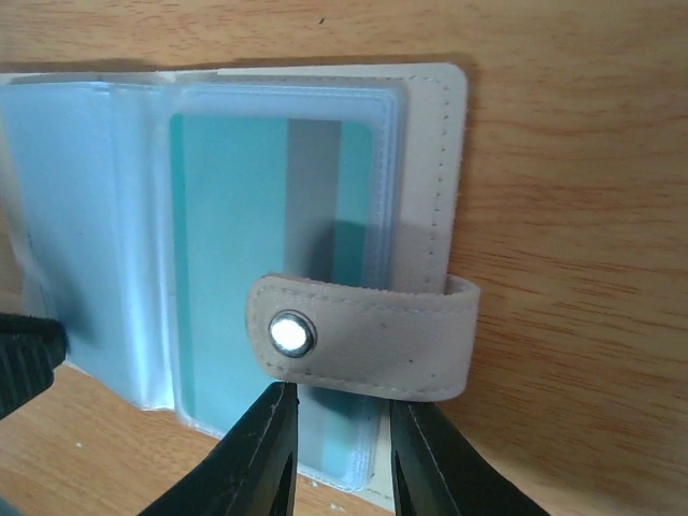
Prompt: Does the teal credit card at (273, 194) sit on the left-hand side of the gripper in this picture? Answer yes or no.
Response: yes

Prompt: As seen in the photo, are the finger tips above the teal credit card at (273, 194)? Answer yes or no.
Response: no

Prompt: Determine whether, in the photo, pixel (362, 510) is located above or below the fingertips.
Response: below

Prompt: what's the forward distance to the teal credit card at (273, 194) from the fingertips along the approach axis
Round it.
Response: 2 cm

